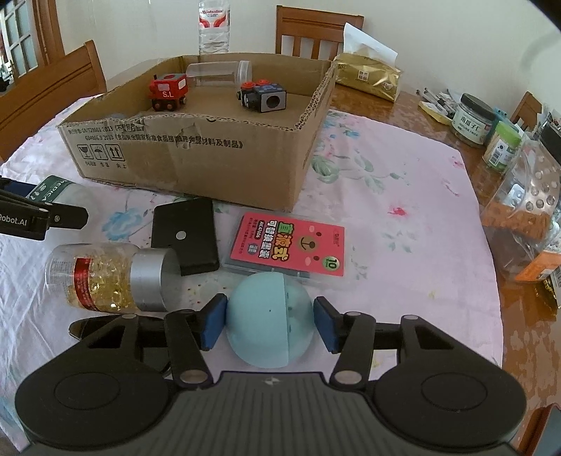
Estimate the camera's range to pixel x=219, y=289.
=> It's 0.170 metres away.
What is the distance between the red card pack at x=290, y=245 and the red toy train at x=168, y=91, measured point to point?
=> Best guess: 0.259 metres.
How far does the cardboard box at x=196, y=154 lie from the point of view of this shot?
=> Roughly 0.175 metres from the viewpoint.
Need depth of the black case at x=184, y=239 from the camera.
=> Depth: 0.183 metres.
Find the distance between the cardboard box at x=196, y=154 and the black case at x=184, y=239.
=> Around 0.062 metres, point to point.
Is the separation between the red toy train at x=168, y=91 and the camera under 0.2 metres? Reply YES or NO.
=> NO
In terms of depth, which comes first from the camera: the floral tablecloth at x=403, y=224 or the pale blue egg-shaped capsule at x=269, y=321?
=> The pale blue egg-shaped capsule is closest.
